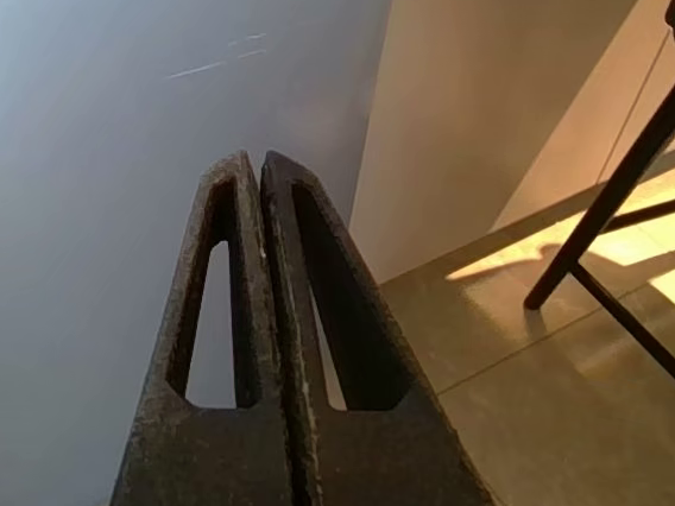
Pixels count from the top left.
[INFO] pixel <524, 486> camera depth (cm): 115.7
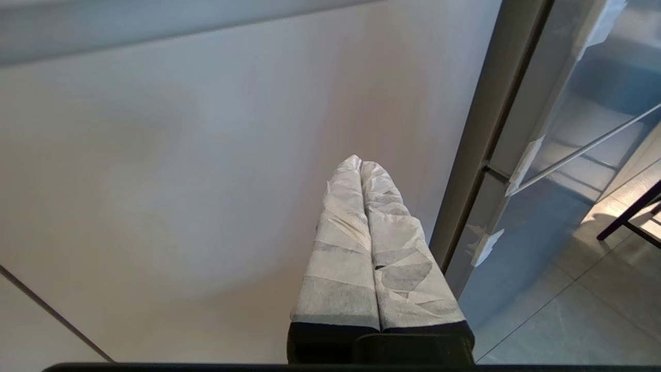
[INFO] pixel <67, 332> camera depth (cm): 31.9
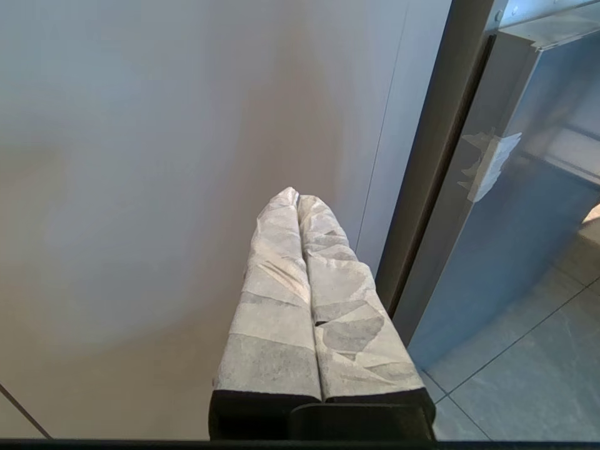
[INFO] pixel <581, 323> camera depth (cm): 114.3
